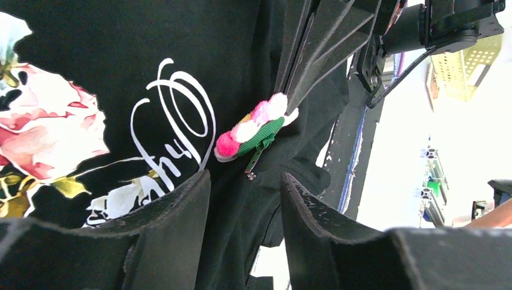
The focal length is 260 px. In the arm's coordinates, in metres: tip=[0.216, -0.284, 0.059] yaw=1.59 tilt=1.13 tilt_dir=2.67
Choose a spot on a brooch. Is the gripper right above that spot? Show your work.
Brooch: at (250, 133)
Spot straight below the gripper: (199, 173)
Gap right in the image: about 0.003 m
Gap up in the image: about 0.026 m
Image right, in the arm's axes = (cos(yaw), sin(yaw)) = (cos(1.59), sin(1.59)) = (-0.019, 1.000)
Image up, in the arm's axes = (-sin(yaw), cos(yaw)) = (-1.000, -0.019)
Move = gap right * image right + gap up * image up = 0.003 * (-0.019, 1.000) + 0.026 * (-1.000, -0.019) = (-0.026, 0.003) m
New position = tip + move = (0.216, -0.284) + (-0.026, 0.003) = (0.190, -0.281) m
Length of the move = sqrt((-0.026)^2 + 0.003^2) = 0.026 m
Lined up (within 0.02 m)? 0.026 >= 0.02, so no
